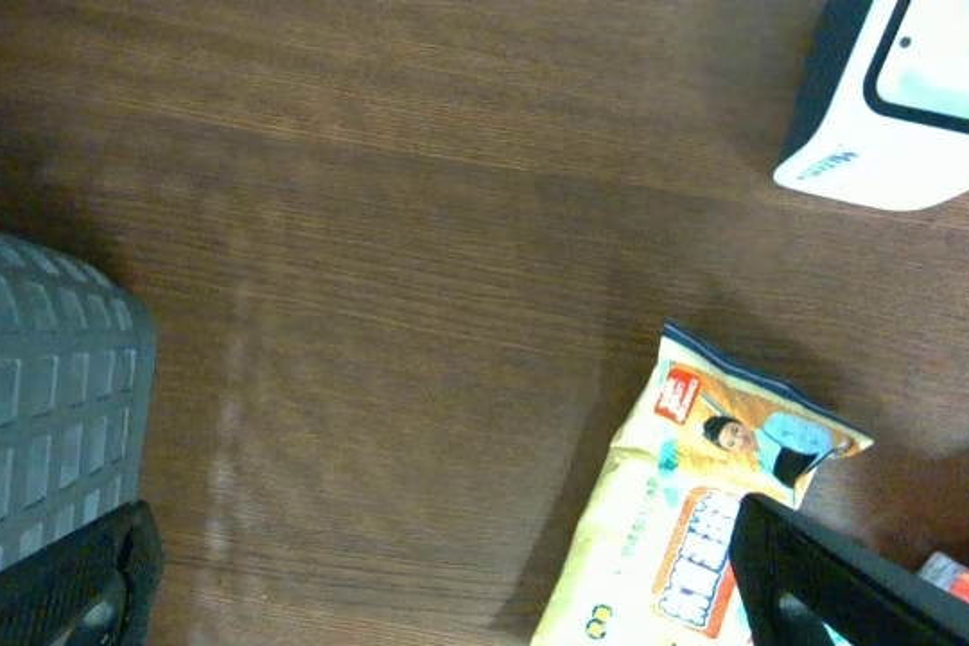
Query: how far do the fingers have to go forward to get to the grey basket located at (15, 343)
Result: The grey basket located at (15, 343) is 11 cm ahead.
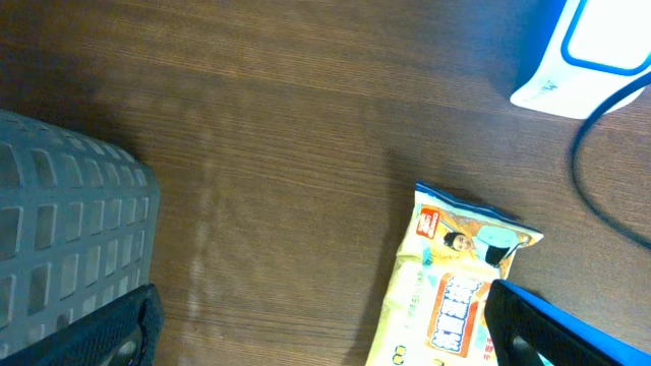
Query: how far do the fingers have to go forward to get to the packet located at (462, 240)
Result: The packet located at (462, 240) is 18 cm ahead.
